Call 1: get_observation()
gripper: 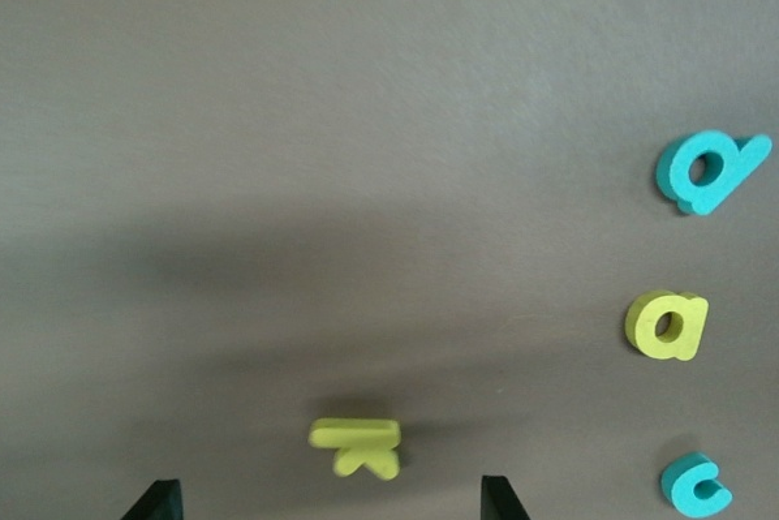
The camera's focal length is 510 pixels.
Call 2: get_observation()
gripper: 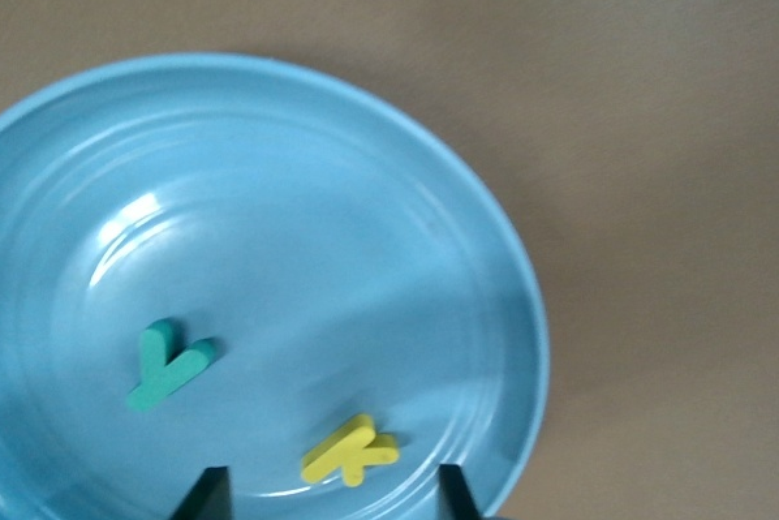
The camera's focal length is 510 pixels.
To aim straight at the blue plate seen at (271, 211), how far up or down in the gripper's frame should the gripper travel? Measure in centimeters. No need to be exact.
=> Up 9 cm.
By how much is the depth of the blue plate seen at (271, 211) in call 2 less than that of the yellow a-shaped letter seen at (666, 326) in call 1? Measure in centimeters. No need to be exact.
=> 3 cm.
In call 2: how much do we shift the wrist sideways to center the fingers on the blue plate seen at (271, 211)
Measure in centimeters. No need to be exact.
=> Left 2 cm.
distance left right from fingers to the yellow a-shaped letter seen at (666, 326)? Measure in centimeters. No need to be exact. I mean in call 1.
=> Right 12 cm.
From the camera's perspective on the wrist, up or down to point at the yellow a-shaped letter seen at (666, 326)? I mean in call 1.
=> Up.
